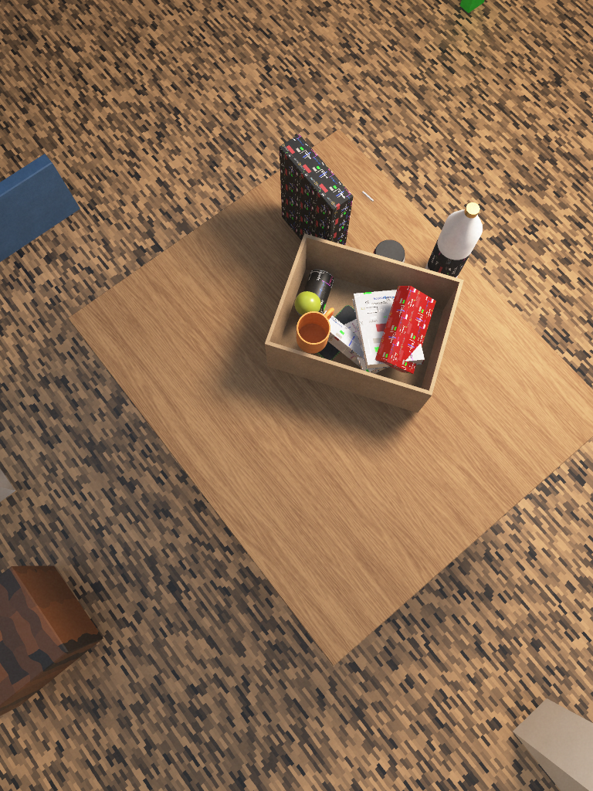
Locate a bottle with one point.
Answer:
(456, 241)

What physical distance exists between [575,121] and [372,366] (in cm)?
203.3

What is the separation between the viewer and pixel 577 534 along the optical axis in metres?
2.281

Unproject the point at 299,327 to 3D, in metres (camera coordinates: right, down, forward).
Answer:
(0.008, -0.163, 1.469)

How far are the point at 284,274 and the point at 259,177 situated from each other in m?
1.201

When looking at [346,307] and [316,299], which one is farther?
[346,307]

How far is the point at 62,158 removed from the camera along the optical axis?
8.868 ft

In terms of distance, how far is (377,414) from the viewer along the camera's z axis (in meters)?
1.558

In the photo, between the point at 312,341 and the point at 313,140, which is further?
the point at 313,140

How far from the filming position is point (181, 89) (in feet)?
9.180

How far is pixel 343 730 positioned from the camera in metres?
2.108

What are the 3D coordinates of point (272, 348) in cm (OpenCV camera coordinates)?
(-5.7, -11.0, 144.4)

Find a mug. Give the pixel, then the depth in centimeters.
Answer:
[313,330], 149.9 centimeters

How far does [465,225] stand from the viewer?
1.393 meters

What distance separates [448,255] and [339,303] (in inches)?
12.14

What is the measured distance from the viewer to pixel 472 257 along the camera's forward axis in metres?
2.578

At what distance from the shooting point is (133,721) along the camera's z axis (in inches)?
83.28

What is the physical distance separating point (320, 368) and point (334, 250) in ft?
0.977

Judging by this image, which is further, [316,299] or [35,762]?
[35,762]
